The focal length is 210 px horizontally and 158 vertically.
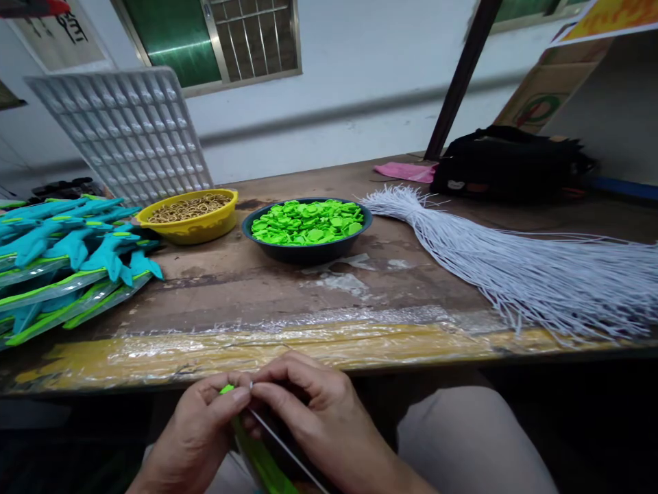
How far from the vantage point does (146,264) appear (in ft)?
1.381

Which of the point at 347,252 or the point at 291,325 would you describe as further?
the point at 347,252

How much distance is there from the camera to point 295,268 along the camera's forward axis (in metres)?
0.470

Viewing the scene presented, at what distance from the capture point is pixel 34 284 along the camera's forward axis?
292 mm

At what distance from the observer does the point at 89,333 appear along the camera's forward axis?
0.289 meters

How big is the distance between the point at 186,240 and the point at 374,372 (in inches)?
21.98

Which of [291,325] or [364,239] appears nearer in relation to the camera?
[291,325]

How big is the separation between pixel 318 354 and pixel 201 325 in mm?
202

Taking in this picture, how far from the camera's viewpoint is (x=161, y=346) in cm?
28.5

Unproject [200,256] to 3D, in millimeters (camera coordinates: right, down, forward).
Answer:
(-337, 35, 501)

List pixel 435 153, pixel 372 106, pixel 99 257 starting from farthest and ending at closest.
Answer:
pixel 372 106, pixel 435 153, pixel 99 257

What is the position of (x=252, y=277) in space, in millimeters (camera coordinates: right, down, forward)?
(-163, 89, 437)

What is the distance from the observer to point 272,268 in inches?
18.32

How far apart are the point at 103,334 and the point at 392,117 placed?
2.794 m

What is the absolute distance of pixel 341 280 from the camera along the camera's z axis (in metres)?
0.442

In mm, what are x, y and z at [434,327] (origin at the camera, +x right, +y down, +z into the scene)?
(141, 154, 369)

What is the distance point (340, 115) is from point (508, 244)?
216.9cm

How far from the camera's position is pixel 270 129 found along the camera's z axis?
72.31 inches

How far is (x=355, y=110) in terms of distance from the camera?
204.8 centimetres

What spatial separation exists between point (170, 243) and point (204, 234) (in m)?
0.146

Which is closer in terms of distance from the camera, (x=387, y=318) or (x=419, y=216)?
(x=387, y=318)

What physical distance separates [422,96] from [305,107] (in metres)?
1.087

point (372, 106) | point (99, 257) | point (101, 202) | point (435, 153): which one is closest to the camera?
point (99, 257)
